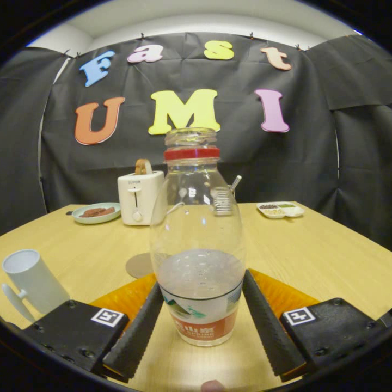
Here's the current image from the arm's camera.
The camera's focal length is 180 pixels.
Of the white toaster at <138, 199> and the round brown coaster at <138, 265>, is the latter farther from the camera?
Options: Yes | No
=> No
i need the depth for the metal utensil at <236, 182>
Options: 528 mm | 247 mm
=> 528 mm
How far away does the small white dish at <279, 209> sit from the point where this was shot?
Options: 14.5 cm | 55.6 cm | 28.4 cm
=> 55.6 cm
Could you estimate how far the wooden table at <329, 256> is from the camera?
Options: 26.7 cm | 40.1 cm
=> 26.7 cm
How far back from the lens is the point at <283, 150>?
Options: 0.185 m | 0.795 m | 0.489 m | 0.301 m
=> 0.795 m
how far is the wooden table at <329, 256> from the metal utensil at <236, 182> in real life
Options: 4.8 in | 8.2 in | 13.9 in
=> 13.9 in
